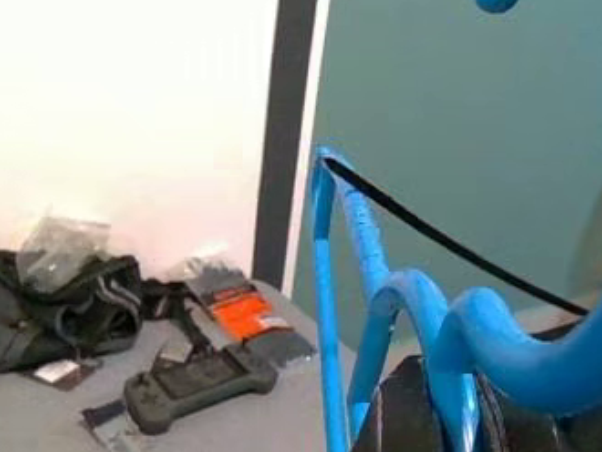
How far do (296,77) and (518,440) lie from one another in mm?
1196

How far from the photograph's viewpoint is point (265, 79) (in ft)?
3.975

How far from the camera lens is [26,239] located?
1.129 m

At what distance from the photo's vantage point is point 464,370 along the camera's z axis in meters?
0.080

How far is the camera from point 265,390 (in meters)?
1.037

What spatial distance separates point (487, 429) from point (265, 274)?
130.9 centimetres

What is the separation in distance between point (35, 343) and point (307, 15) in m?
0.637

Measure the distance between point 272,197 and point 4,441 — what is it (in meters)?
0.590

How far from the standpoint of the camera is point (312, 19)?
1209 mm

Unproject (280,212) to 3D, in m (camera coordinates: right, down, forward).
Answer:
(-0.034, -0.023, 1.340)

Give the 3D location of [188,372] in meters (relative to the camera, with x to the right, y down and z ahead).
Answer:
(-0.150, 0.201, 1.020)

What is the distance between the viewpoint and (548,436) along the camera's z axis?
75 millimetres

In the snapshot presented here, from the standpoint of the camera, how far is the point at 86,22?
104.5cm

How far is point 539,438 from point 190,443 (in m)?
0.913

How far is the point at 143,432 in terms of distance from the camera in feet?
3.084

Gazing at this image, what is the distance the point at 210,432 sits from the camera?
0.956 meters

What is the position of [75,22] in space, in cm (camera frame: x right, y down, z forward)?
(-29.4, -26.7, 103.9)
